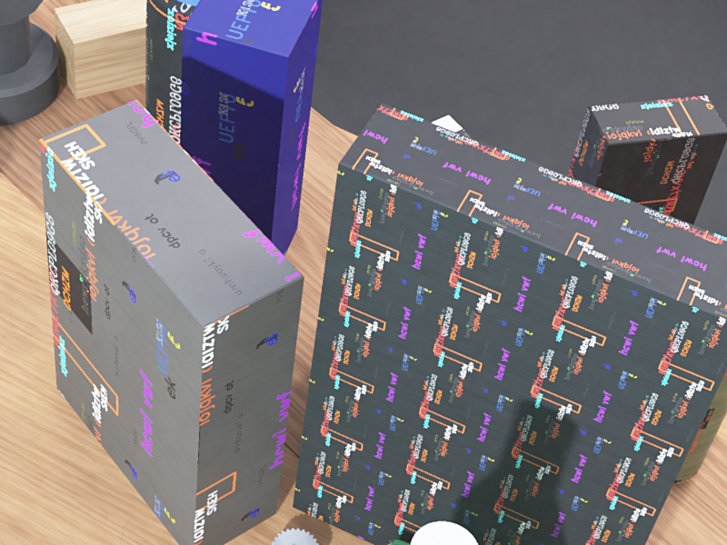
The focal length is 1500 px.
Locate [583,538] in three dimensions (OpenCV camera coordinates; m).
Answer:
(0.120, 0.144, 0.814)

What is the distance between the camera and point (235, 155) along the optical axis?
94.3 cm

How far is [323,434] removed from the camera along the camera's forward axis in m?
0.85

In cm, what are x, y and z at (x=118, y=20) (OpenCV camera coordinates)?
(-18.4, -18.9, 112.6)

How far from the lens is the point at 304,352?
39.49 inches

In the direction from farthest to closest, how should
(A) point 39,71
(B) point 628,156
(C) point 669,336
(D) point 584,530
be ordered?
1. (A) point 39,71
2. (B) point 628,156
3. (D) point 584,530
4. (C) point 669,336

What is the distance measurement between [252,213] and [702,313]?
0.39 metres

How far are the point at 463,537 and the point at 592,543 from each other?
0.608ft

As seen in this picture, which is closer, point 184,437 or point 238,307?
point 238,307

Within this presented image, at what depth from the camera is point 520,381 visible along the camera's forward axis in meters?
0.75

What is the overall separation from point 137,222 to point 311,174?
1.181ft

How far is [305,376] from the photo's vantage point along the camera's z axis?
99.0cm

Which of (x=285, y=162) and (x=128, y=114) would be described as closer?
(x=128, y=114)

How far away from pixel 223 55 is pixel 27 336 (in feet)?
0.80

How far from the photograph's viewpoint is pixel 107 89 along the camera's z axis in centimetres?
115.2

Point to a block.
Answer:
(102, 44)

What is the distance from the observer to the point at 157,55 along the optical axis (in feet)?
3.49

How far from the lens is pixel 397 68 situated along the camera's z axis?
8.107ft
